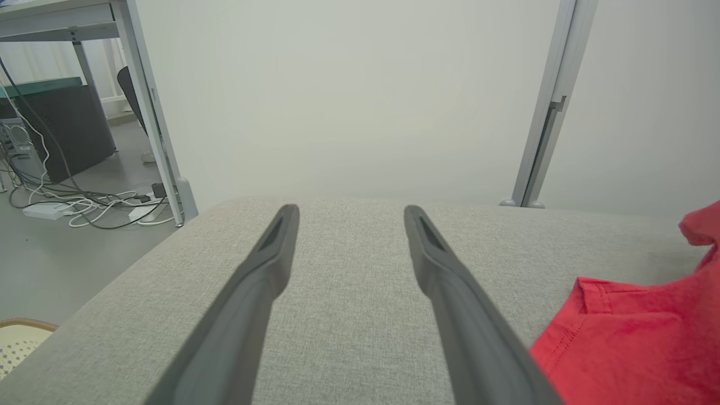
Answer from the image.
the point at (584, 136) distance from viewpoint - 0.611 m
Euclidean distance the point at (584, 136) to the point at (331, 93) - 0.593 m
the point at (655, 109) depth from viewpoint - 0.560 m
camera range gap the point at (331, 93) over the point at (404, 387) - 0.471 m
